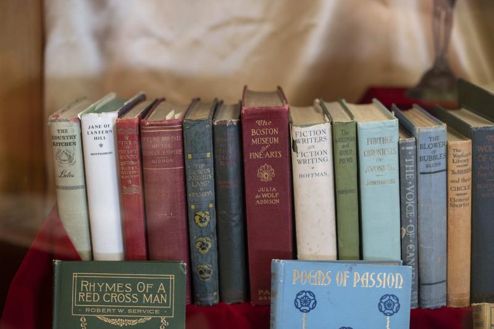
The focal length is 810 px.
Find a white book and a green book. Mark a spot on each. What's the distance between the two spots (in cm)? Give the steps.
White book: at (104, 175), depth: about 79.5 cm
Green book: at (344, 180), depth: about 78.6 cm
Offset in the image plane: about 23.5 cm
Depth offset = 79.5 - 78.6 = 0.9 cm
Distance = sqrt(offset in the image plane^2 + depth offset^2) = sqrt(23.5^2 + 0.9^2) = 23.5 cm
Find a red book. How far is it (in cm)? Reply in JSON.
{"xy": [265, 186], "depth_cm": 78.8}
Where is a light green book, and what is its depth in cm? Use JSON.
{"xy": [71, 175], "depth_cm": 80.0}
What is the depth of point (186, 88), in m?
1.04
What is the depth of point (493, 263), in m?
0.81
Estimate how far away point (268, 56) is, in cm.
103.5
